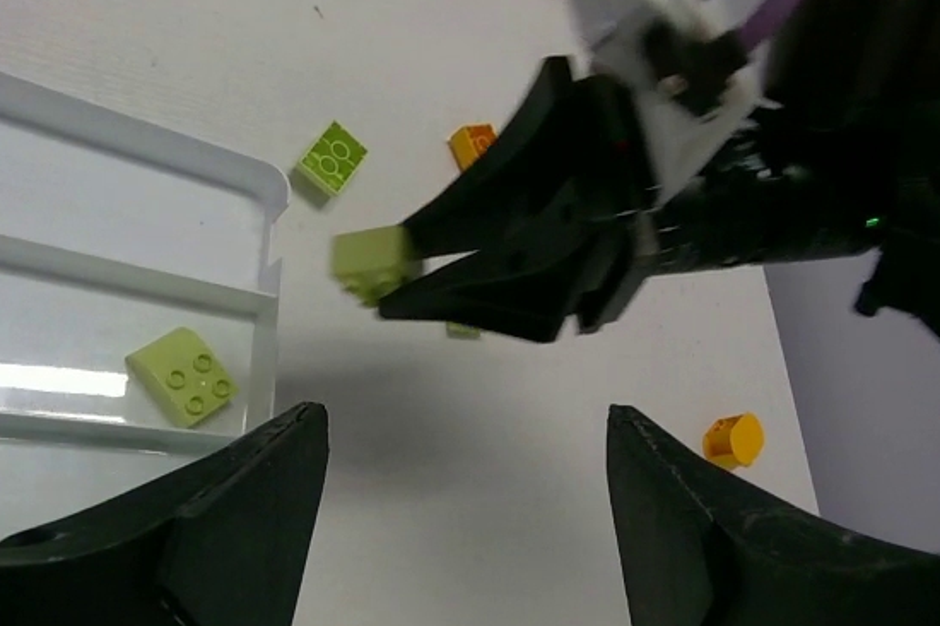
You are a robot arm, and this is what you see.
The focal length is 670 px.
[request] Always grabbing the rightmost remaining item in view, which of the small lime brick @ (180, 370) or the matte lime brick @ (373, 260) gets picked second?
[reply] The small lime brick.
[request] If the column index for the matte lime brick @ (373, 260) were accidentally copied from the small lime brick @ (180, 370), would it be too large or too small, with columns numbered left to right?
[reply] Too small.
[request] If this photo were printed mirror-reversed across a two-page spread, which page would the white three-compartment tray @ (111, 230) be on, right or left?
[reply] Right.
